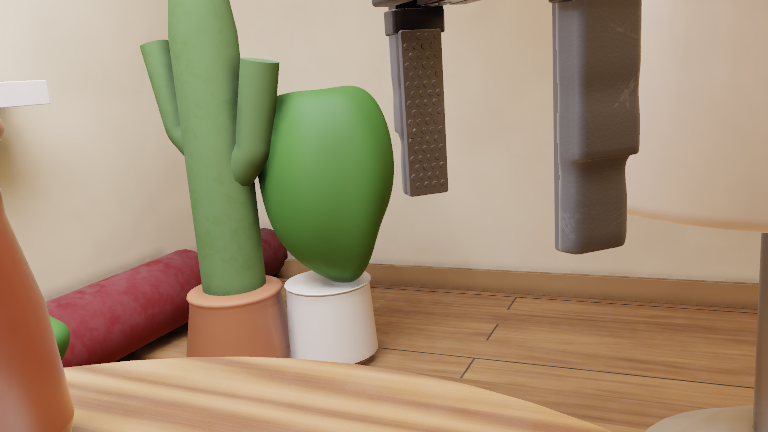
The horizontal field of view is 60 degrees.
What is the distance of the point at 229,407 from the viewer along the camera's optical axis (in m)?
0.639

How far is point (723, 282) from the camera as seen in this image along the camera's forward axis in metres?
2.079

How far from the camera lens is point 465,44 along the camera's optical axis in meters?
2.250

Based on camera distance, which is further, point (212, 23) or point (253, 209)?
point (253, 209)

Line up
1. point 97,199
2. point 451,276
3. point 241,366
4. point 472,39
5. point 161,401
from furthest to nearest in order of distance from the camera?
point 451,276 → point 472,39 → point 97,199 → point 241,366 → point 161,401

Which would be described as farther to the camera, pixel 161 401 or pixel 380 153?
pixel 380 153

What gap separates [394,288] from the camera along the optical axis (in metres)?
2.514

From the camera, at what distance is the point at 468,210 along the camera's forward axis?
237.6cm

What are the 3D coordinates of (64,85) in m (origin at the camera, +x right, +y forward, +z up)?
(-0.943, 1.967, 0.385)

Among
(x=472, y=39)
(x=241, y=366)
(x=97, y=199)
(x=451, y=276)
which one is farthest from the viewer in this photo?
(x=451, y=276)

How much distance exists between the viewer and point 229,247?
1.803 meters

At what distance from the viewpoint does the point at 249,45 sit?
2.589 m

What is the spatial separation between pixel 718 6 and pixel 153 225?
2.231 meters

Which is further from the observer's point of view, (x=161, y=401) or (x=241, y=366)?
(x=241, y=366)

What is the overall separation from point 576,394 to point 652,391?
180 millimetres

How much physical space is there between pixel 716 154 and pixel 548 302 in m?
2.003

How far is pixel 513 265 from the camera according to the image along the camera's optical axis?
235.4 centimetres

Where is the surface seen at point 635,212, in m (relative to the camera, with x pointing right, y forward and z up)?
(0.134, 0.356, 0.002)

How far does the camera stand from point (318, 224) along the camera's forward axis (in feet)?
5.645

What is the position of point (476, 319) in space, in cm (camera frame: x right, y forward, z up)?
(29.7, 214.4, -33.3)

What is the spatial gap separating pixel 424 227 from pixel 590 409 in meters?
1.056

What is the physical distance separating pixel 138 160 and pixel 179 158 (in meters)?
0.201

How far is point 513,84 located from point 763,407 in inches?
73.85
